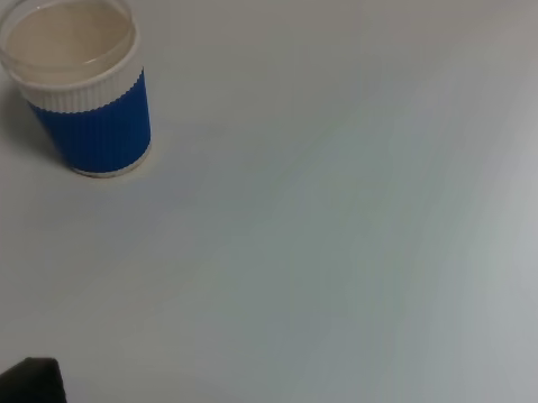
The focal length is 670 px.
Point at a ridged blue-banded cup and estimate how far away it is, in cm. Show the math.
Location: (84, 85)
Opposite edges: (24, 99), (140, 60)
Size in pixels = √((140 - 24)² + (99 - 60)²) = 122 px
Physical size ≈ 6.6 cm
Distance = focal length · physical size / size in pixels = 670 · 6.6 / 122 = 36.2 cm
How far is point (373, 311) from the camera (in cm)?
38.4
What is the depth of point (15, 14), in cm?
37.3
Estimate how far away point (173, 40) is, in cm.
51.5
